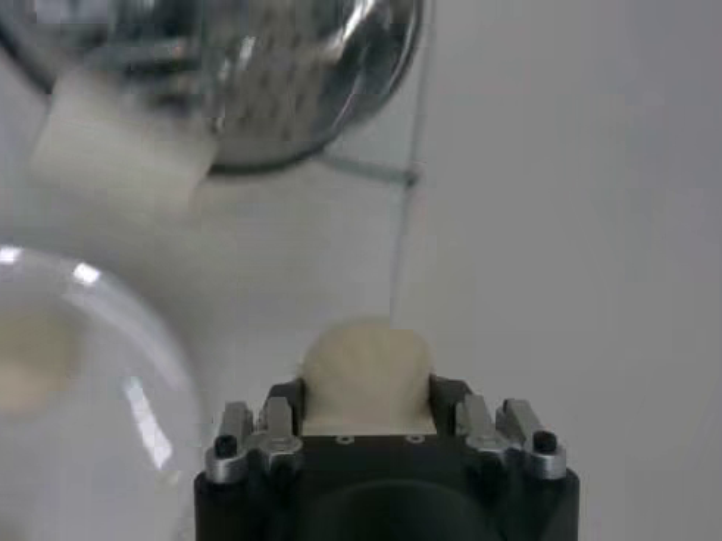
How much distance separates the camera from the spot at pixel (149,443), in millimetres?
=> 412
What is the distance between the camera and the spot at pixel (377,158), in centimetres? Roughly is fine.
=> 61
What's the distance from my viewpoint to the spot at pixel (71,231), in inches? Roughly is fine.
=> 16
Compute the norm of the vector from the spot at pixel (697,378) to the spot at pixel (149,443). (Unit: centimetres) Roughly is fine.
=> 79
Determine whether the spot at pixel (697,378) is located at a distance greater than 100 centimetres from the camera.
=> No.
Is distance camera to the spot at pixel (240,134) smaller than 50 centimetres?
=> Yes.
